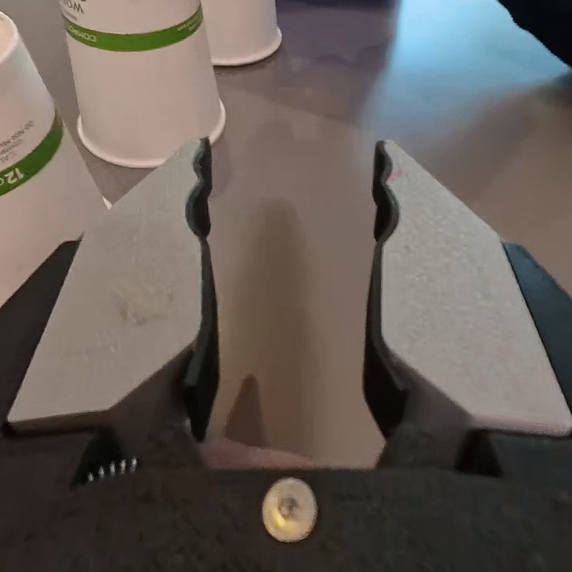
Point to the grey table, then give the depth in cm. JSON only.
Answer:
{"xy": [431, 109], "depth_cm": 30.7}

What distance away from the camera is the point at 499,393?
0.229ft

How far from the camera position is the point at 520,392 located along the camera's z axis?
0.070 meters

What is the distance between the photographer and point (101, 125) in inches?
9.61

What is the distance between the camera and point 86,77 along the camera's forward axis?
0.729 ft

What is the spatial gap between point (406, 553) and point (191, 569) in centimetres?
2.1

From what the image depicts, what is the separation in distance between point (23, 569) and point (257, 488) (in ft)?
0.077

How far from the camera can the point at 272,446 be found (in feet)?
0.629

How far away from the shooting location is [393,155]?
0.379 feet

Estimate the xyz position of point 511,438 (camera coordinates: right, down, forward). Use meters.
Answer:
(0.030, 0.018, 0.066)

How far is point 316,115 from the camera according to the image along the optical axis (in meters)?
0.295

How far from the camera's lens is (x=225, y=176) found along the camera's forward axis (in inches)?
10.27

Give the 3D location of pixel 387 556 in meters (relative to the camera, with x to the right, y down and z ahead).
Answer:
(0.010, 0.025, 0.053)
